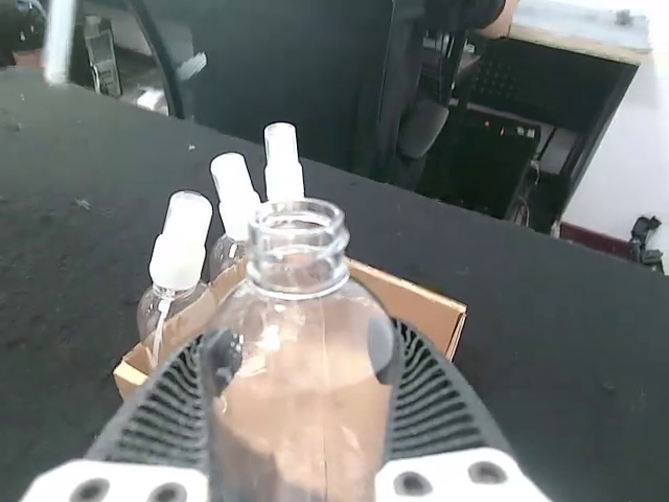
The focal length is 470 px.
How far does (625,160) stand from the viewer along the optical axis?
1.385 metres

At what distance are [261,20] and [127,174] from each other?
0.312 meters

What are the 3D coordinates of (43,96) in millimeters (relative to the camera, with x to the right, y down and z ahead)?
(-334, -176, 561)

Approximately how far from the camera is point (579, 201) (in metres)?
1.508

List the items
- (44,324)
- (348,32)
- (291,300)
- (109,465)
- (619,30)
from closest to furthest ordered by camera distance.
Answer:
(109,465) → (291,300) → (44,324) → (348,32) → (619,30)

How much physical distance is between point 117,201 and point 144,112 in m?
0.175

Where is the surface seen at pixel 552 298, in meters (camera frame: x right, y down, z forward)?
(0.177, 0.041, 0.375)

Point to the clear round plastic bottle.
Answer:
(298, 356)

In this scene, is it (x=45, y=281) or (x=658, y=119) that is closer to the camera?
(x=45, y=281)

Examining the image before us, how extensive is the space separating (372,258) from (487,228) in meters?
0.120

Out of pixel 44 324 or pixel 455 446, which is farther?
pixel 44 324

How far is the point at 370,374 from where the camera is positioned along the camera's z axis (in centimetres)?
10.5

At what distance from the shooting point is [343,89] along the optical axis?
0.666 m

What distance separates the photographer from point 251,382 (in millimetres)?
102

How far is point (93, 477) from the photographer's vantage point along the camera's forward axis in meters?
0.075

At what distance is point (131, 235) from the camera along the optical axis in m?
0.386

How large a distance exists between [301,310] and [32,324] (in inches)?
11.21

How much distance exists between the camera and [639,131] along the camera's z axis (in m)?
1.330
